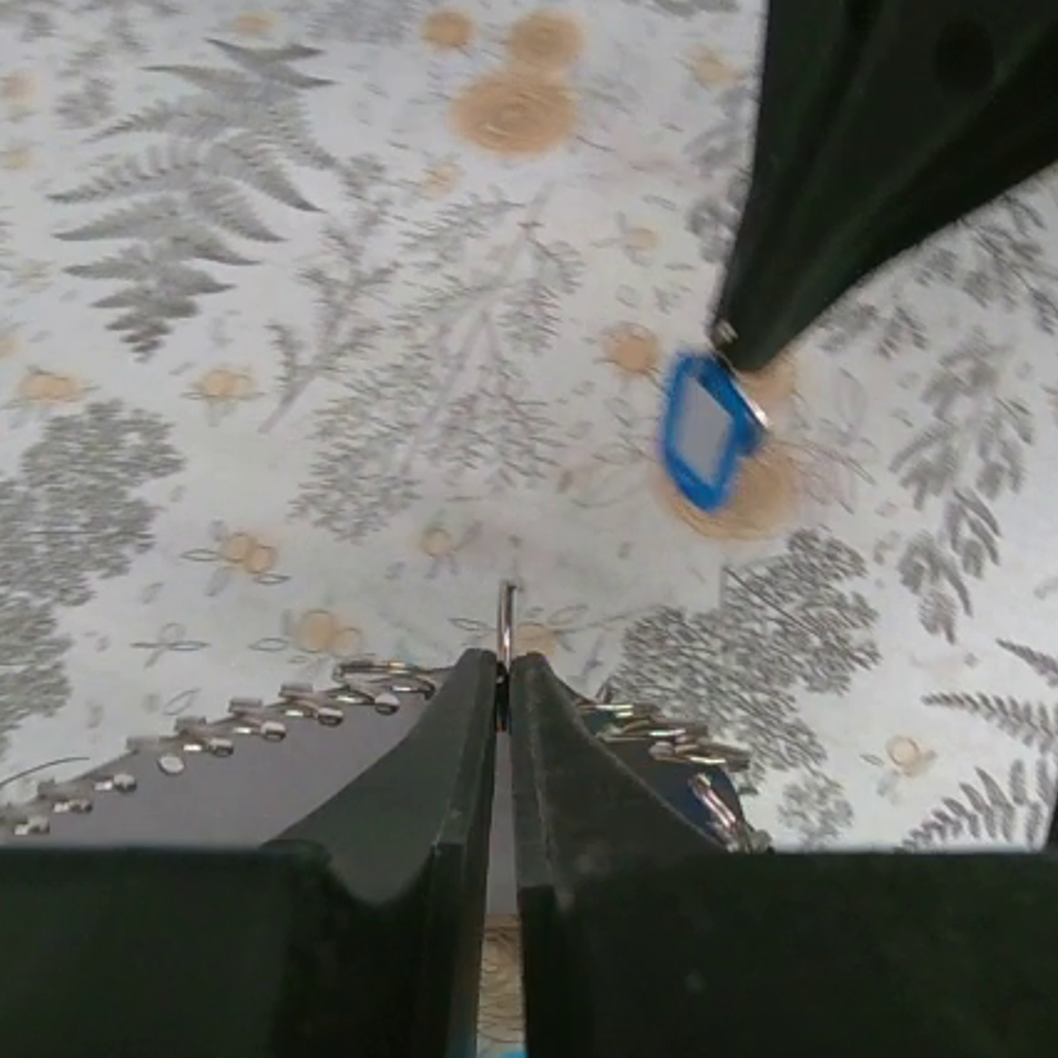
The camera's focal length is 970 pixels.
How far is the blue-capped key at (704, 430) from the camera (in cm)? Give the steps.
Actual size: about 2.1 cm
Endpoints: (665, 408), (749, 456)
Apparent size = sqrt((749 - 665)^2 + (456 - 408)^2) = 97 px
Distance from the camera = focal length * actual size / apparent size = 970 * 2.1 / 97 = 21.0 cm
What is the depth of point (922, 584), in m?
0.269
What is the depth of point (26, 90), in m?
0.374
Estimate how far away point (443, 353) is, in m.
0.311
